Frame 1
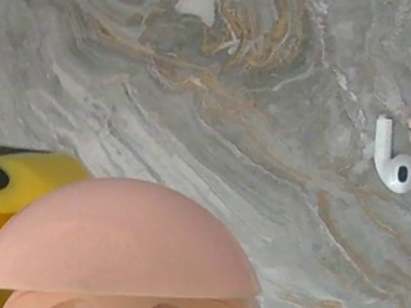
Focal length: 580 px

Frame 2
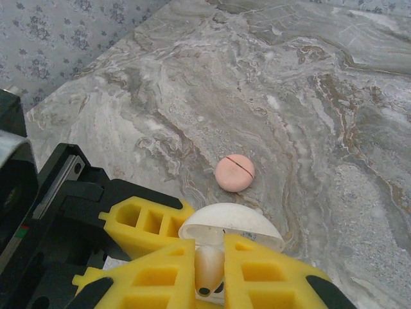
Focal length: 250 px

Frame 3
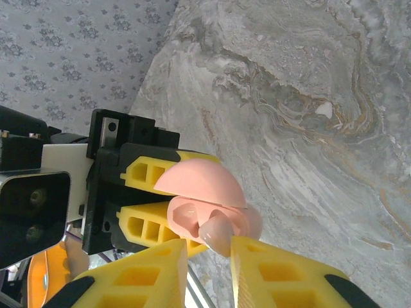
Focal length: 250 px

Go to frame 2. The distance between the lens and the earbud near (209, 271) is eighty-six millimetres.
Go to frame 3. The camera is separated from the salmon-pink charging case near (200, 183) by one hundred three millimetres.
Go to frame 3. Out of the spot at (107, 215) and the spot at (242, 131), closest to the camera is the spot at (107, 215).
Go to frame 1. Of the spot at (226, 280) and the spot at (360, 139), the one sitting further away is the spot at (360, 139).
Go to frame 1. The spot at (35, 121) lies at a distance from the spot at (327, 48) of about one hundred fifty-four millimetres.
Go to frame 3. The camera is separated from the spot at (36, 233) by one hundred twenty-three millimetres.
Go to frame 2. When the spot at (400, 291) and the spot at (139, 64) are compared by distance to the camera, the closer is the spot at (400, 291).
